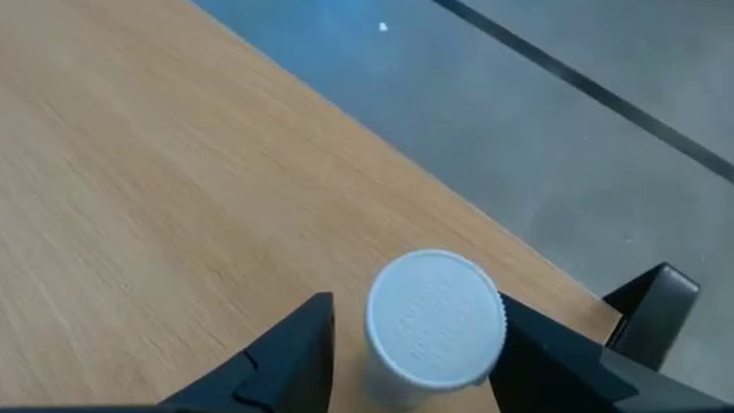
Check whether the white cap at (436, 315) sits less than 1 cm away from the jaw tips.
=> no
